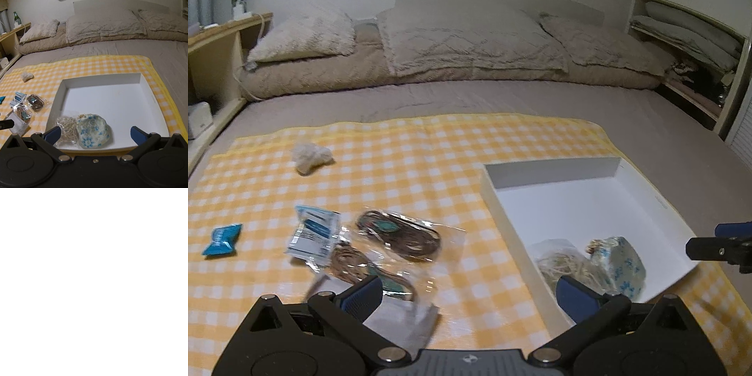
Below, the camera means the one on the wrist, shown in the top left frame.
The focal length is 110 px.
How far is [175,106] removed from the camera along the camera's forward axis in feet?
0.999

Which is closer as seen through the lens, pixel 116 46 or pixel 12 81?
pixel 12 81

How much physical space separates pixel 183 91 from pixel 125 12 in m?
0.919

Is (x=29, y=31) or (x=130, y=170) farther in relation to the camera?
(x=29, y=31)

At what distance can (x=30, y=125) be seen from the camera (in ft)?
1.075

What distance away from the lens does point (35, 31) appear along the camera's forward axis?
2.547 ft

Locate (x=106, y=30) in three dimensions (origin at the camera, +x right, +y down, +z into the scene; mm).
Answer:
(97, -527, 774)

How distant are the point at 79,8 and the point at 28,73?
35.57 inches

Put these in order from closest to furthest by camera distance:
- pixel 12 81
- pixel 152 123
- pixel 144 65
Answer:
pixel 152 123 < pixel 144 65 < pixel 12 81

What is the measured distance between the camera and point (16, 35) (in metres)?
0.743

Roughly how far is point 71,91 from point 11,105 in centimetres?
30.8

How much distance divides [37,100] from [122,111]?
0.343 meters

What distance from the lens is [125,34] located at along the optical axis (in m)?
0.772

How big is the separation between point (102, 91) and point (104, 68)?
0.161m

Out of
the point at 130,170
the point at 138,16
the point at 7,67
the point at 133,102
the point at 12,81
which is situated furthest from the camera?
the point at 138,16

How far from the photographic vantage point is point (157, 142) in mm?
70

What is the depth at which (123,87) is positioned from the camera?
0.404 m

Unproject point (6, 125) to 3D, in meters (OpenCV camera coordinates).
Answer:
(-0.188, 0.063, 0.166)

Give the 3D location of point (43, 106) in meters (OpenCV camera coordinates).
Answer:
(-0.199, 0.047, 0.392)

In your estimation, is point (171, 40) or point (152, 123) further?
point (171, 40)

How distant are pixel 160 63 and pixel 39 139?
0.633 metres

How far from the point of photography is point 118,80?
16.16 inches

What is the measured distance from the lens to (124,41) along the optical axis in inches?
30.25
